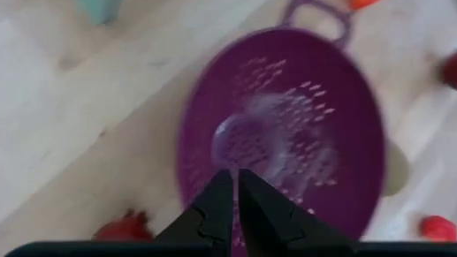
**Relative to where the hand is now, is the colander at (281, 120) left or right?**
right

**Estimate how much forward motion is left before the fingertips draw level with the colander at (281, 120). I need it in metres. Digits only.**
0.095

